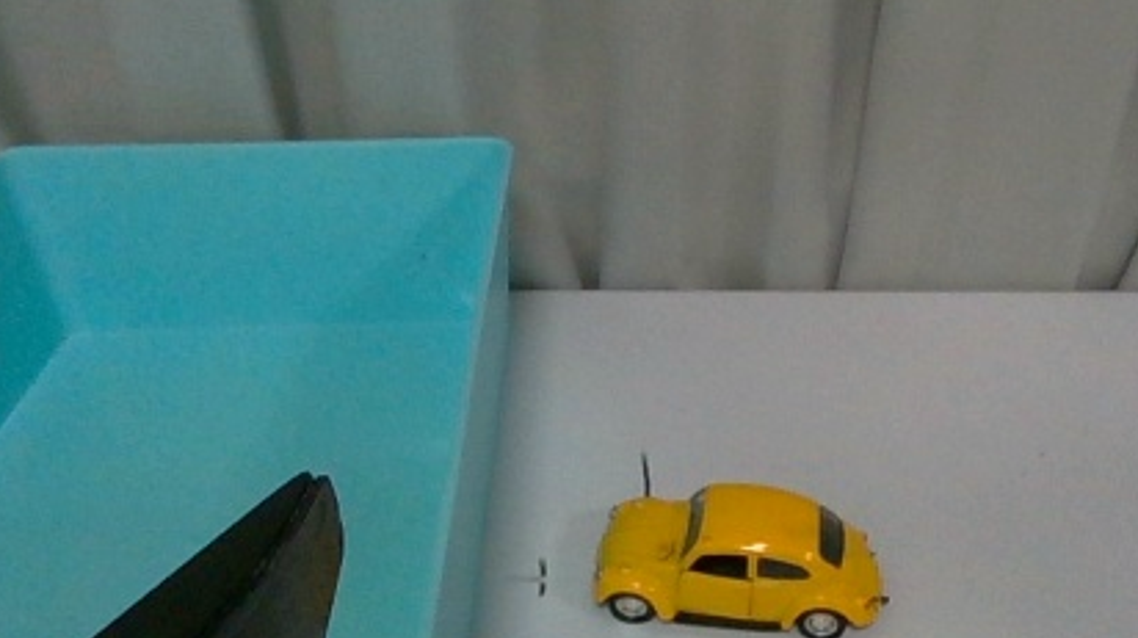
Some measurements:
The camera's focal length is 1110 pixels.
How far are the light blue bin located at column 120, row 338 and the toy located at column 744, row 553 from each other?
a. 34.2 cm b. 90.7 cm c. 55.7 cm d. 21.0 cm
a
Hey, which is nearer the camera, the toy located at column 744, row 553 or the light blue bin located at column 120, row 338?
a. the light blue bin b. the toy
b
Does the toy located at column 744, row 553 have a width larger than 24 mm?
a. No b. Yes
b
